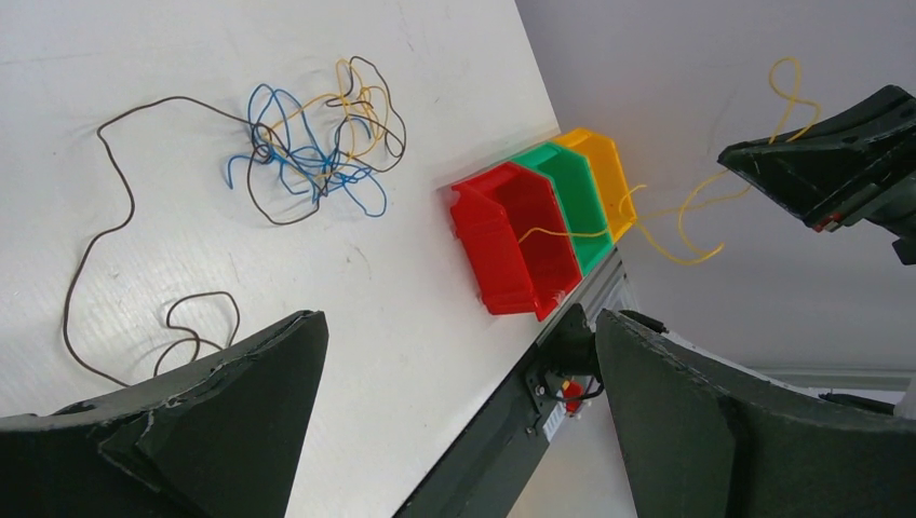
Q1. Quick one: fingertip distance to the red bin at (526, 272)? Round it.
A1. That's about 15 inches.

